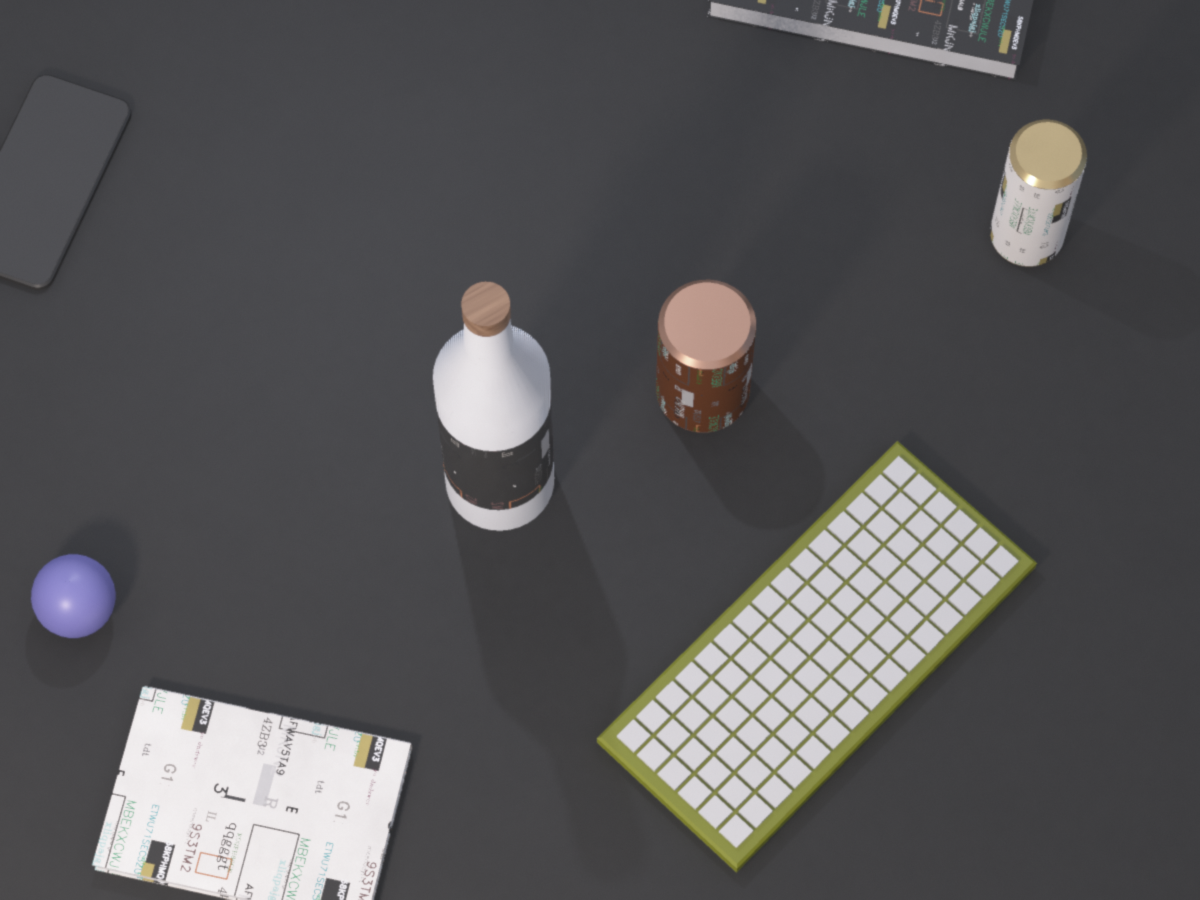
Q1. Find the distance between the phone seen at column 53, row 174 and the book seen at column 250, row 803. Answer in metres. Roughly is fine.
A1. ~0.5 meters.

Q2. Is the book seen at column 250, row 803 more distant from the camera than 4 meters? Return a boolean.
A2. False

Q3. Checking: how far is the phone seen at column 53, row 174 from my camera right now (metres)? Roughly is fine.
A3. ~2.5 meters.

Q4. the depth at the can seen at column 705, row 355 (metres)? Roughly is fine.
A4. ~2.3 meters.

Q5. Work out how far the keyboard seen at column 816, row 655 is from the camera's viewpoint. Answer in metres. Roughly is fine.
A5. ~2.3 meters.

